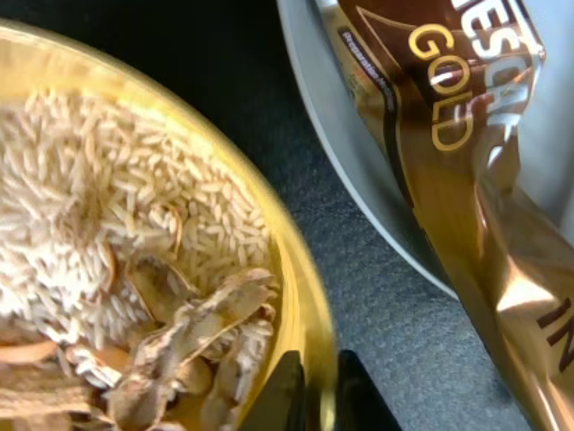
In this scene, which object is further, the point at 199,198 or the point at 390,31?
the point at 199,198

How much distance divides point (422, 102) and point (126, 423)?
0.102m

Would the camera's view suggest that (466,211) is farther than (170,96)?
No

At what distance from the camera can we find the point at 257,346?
4.39 inches

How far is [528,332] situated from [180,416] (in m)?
0.084

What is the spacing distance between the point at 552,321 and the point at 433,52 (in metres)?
0.055

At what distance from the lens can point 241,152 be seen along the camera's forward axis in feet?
0.390

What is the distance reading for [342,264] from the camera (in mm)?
128

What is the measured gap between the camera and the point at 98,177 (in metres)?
0.106

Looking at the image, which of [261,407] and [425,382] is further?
[425,382]

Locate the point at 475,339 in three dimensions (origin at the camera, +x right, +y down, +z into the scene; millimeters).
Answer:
(58, 38, 134)

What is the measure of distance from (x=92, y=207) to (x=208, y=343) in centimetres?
4.2

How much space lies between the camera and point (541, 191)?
0.377 ft

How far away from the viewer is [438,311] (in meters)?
0.131

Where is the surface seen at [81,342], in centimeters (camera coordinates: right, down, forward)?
(-4.9, 3.0, 11.1)

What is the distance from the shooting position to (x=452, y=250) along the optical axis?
0.286 ft

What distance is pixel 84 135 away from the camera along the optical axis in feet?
0.343

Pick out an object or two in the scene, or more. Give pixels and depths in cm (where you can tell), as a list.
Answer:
- foil wrapper [477, 172]: 8.1 cm
- yellow bowl [294, 310]
